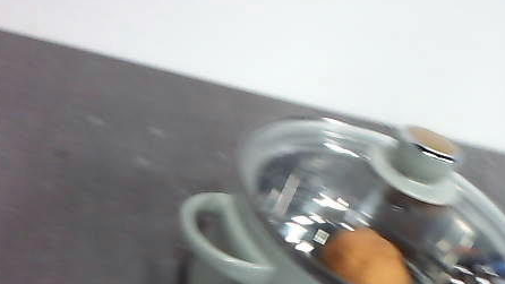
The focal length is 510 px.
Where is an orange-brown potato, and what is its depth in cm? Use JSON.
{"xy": [365, 259], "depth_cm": 36.4}
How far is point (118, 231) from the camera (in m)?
0.453
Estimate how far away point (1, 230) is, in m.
0.404
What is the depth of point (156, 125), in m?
0.635
